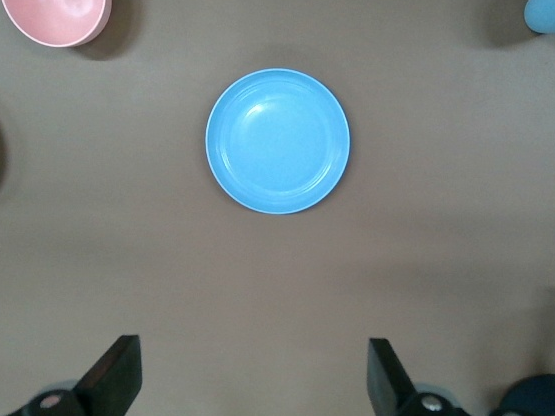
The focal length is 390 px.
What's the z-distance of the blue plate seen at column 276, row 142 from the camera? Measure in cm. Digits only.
55.1
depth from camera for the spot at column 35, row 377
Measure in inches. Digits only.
26.1
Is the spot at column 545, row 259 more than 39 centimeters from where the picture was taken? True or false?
true
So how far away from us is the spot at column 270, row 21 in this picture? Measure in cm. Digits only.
52.4
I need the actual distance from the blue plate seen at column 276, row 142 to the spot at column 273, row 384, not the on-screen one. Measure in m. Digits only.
0.393
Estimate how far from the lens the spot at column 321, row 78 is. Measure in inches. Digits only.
21.1
